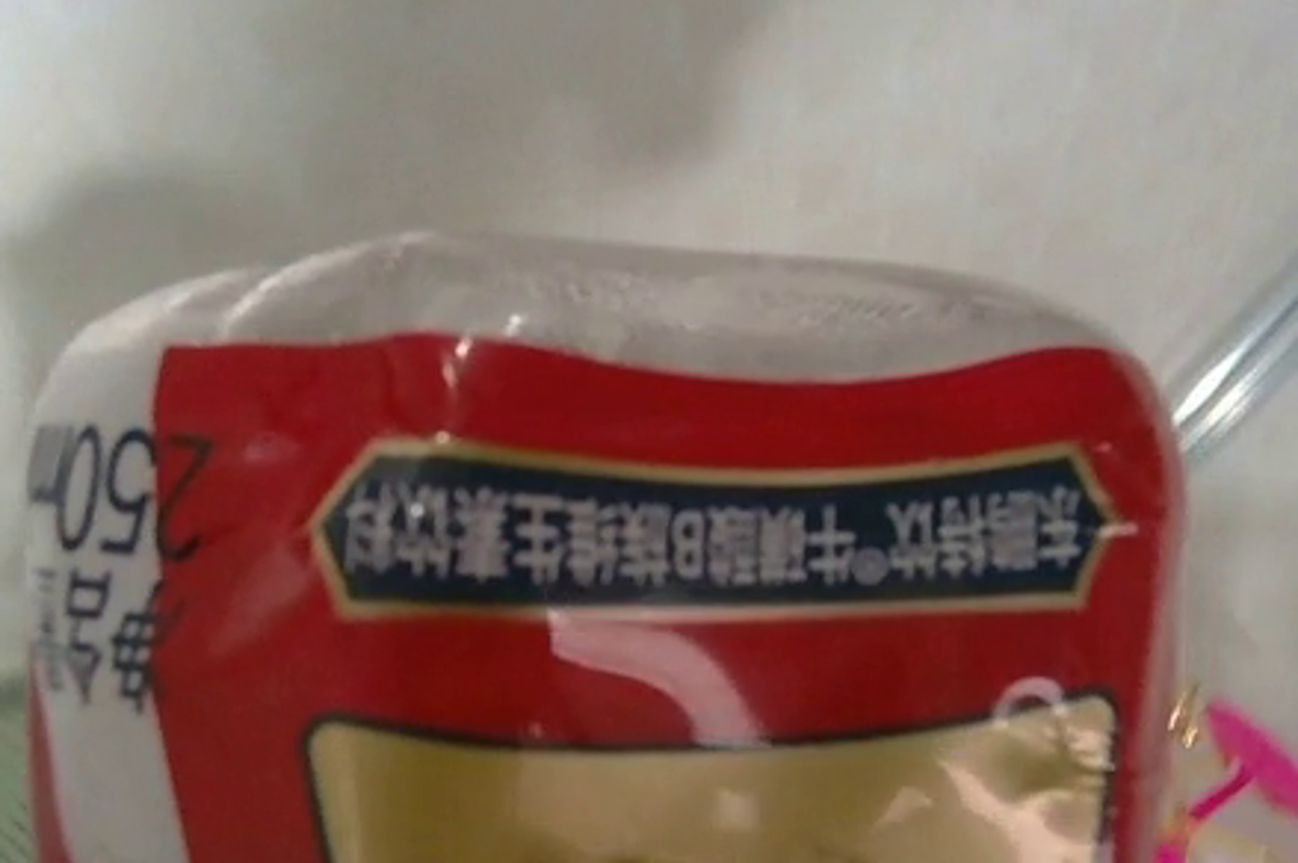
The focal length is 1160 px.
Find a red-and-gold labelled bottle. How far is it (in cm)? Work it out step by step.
Location: (598, 716)
Opposite edges: (34, 743), (1163, 743)
Span in pixels = 1163 - 34 = 1129 px
Physical span ≈ 6.1 cm
Depth = focal length · physical span / span in pixels = 1160 · 6.1 / 1129 = 6.3 cm
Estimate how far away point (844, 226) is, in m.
0.50
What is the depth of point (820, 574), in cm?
6.0
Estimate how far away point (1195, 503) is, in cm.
73.8
